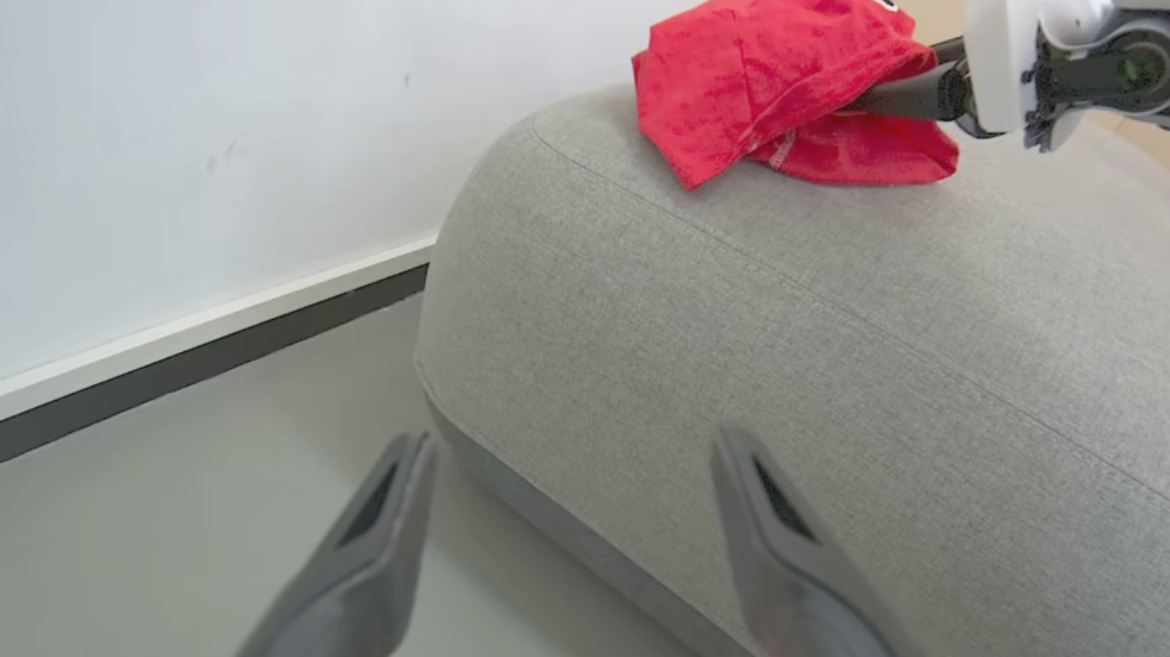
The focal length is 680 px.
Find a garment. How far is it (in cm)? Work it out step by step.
Position in the image: (759, 60)
Edge pixels: (637, 92), (935, 62)
Apparent span = sqrt((935 - 637)^2 + (92 - 62)^2) = 300 px
Actual span ≈ 16.6 cm
Depth = focal length * actual span / apparent span = 680 * 16.6 / 300 = 37.6 cm
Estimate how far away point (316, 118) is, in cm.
57.4
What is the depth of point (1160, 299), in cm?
39.6
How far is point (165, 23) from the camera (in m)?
0.435
